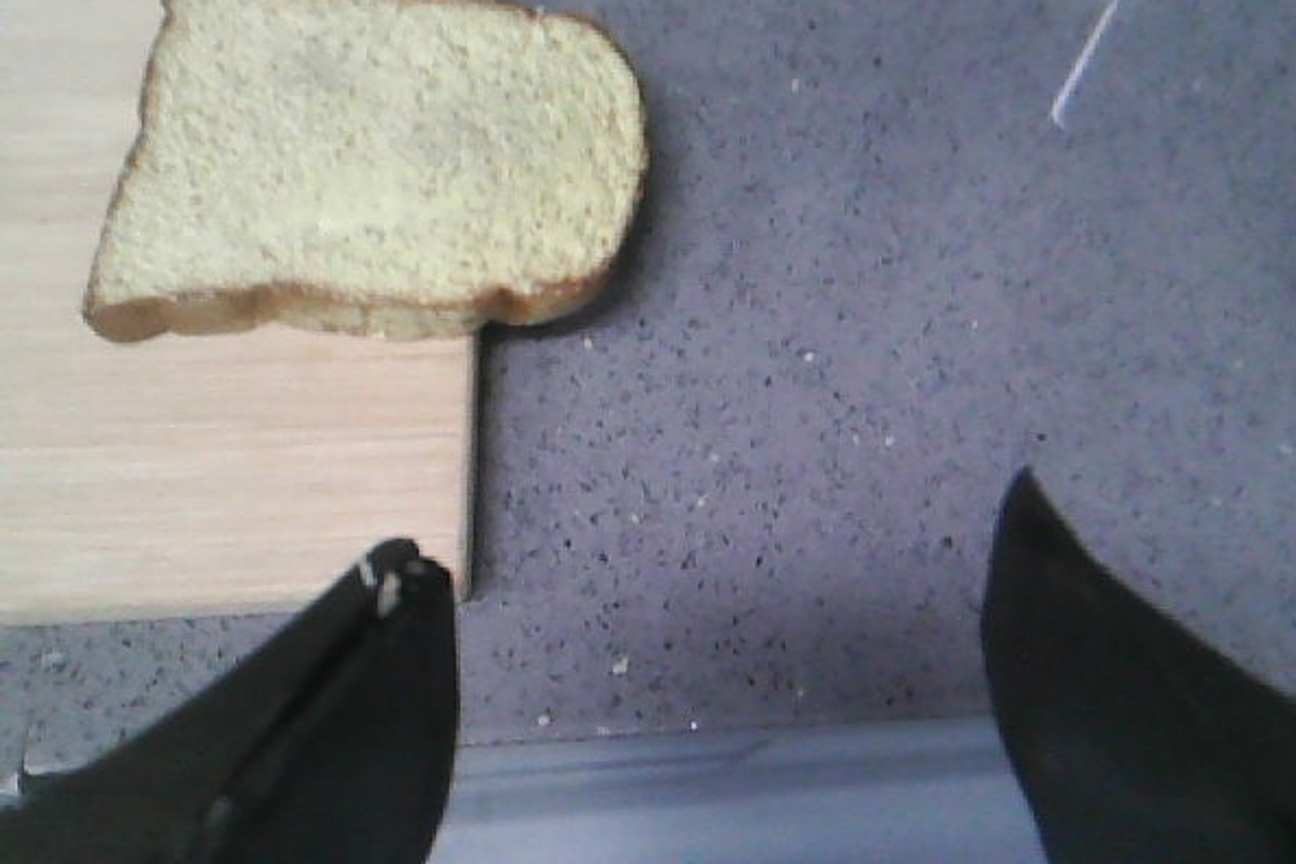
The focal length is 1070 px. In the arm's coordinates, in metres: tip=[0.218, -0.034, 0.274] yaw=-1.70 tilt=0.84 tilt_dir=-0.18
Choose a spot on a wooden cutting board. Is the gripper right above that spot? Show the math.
Wooden cutting board: pixel (186, 476)
Where the gripper would land: (675, 763)
Gap right in the image ≈ -0.124 m
Gap up in the image ≈ 0.067 m
Image right, in the arm's axes = (cos(yaw), sin(yaw)) = (cos(-1.70), sin(-1.70)) = (-0.129, -0.992)
Image up, in the arm's axes = (-sin(yaw), cos(yaw)) = (0.992, -0.129)
Move = gap right · image right + gap up · image up = -0.124 · (-0.129, -0.992) + 0.067 · (0.992, -0.129) = (0.082, 0.114) m
Target = tip + move = (0.218, -0.034) + (0.082, 0.114) = (0.300, 0.080) m
Length of the move = √(0.082² + 0.114²) = 0.140 m
Lined up (within 0.02 m)? 0.140 ≥ 0.02, so no
